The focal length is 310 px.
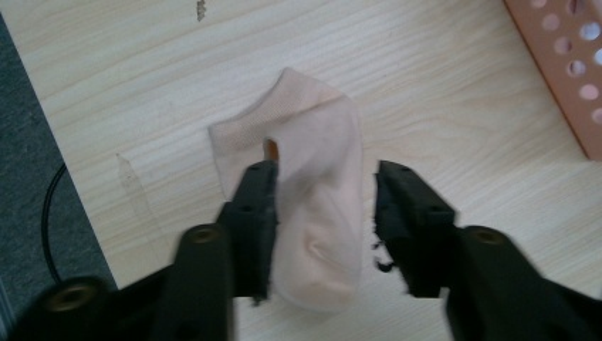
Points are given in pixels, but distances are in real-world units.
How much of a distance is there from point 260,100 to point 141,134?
0.074 m

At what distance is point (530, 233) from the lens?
0.620 feet

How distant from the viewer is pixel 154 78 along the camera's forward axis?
0.614 ft

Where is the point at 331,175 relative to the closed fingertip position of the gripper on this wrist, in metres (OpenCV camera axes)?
(0.007, -0.005, 0.058)

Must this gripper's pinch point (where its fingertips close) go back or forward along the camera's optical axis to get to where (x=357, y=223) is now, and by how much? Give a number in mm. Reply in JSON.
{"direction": "forward", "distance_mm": 59}

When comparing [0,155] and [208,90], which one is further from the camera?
[0,155]

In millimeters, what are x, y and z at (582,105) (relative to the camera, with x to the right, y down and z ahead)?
(165, -38, 179)

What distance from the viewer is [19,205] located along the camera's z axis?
2.570 ft

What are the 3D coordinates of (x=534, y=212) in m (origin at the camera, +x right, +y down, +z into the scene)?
(0.145, 0.026, 0.190)

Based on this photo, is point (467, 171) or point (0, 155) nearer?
point (467, 171)

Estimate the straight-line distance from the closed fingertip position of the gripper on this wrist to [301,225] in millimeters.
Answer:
59

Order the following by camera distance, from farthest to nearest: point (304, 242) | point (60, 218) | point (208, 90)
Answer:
point (60, 218)
point (208, 90)
point (304, 242)

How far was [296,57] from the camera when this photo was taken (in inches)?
7.54

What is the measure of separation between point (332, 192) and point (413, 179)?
3.19 inches

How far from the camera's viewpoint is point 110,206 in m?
0.181

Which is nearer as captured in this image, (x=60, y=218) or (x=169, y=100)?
(x=169, y=100)

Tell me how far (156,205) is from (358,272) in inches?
4.88

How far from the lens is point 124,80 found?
0.611ft

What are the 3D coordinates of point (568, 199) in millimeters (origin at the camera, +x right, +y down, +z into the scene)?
(168, 18, 191)

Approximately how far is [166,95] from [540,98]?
0.235 metres

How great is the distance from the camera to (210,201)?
0.183 m

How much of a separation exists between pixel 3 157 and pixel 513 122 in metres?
1.081

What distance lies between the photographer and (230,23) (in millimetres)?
191

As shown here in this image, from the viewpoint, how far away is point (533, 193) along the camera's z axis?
0.191m

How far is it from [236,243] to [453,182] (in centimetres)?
16.0

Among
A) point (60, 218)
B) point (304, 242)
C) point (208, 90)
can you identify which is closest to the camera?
point (304, 242)

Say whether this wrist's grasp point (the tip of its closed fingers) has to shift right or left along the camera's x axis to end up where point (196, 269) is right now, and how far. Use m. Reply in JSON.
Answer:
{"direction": "left", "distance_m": 0.030}
